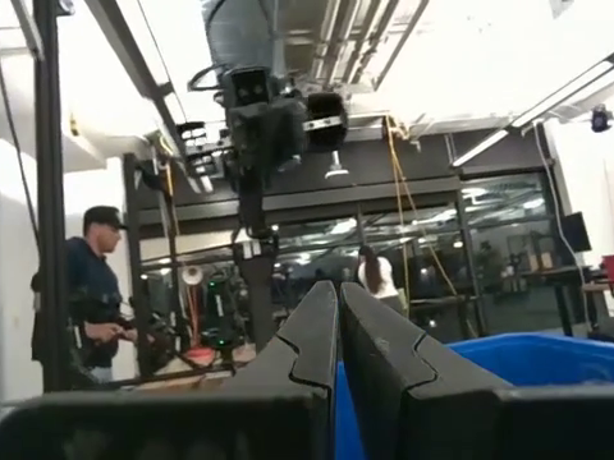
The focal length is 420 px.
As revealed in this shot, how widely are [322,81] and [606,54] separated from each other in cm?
252.9

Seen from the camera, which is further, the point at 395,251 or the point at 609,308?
the point at 395,251

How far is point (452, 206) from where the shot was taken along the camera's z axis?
16.580ft

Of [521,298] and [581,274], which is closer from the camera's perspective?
[581,274]

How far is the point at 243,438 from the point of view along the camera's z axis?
36mm

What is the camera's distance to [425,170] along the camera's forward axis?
5.145m

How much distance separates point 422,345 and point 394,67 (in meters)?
3.873

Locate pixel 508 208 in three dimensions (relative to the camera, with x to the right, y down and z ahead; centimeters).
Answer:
(241.8, -25.4, 499.4)

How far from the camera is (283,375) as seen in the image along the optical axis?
6.1cm

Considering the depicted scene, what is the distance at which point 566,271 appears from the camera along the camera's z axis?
150.33 inches

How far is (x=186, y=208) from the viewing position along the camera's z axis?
5.088m

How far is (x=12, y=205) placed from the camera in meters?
3.448

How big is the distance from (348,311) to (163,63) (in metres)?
2.394

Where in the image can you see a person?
(91,307)

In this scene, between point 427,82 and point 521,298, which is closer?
point 427,82

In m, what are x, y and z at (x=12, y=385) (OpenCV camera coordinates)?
(-2.034, 1.073, 2.839)

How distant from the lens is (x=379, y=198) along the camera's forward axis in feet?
16.787

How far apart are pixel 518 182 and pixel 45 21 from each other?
17.274 ft
